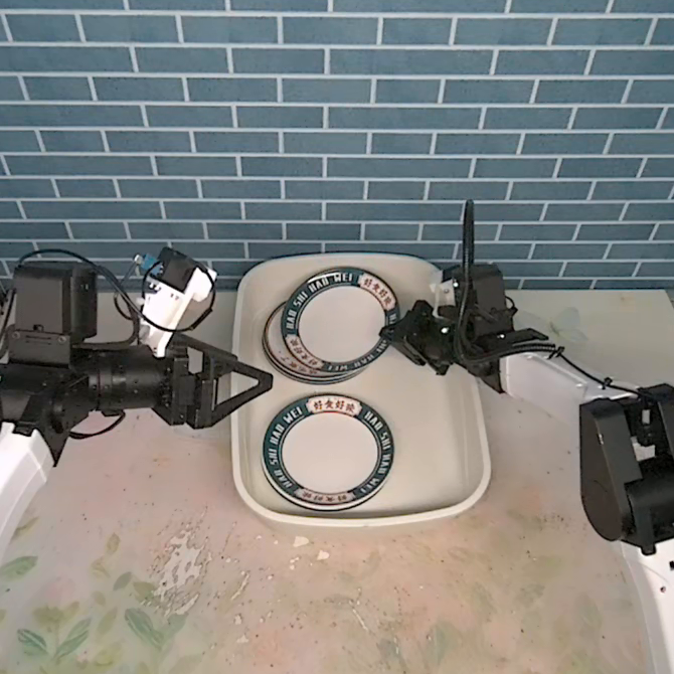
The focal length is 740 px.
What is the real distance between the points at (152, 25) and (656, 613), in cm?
85.7
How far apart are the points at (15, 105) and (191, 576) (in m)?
0.67
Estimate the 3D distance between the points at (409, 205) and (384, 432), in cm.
35.6
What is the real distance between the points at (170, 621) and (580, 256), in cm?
84.4
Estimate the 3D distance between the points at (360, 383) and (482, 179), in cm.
35.3
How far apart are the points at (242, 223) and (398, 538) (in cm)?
53.8
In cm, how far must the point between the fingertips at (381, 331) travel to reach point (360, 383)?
8.3
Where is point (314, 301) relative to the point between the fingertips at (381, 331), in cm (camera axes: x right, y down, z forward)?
-10.0, -4.9, 5.2
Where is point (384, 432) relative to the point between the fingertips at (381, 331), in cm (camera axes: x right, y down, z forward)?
-0.1, 14.2, -6.5
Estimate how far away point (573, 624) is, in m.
0.89
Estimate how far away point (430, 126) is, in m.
1.03
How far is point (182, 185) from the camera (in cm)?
110.6
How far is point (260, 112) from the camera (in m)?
1.01
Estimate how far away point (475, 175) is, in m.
1.09
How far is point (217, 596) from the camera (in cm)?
91.0
